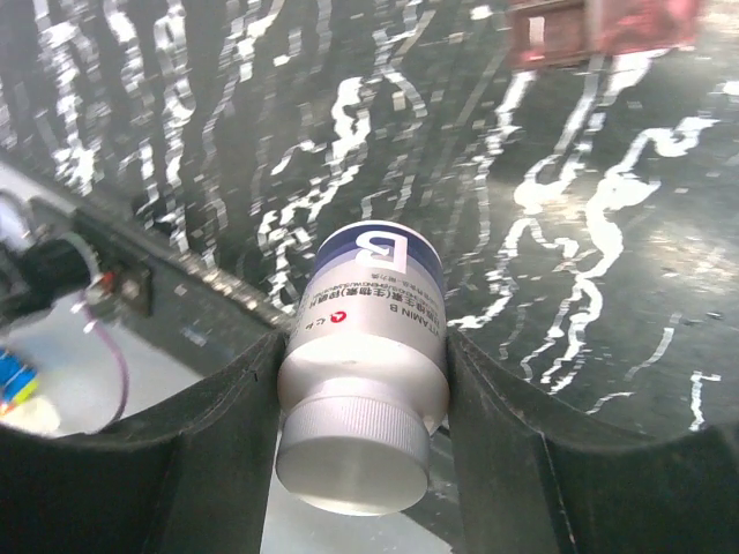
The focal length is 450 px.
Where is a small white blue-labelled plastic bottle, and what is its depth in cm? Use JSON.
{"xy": [370, 312], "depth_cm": 12.5}
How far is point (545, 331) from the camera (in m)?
0.295
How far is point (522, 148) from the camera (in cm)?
25.6
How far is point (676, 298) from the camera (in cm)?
25.0
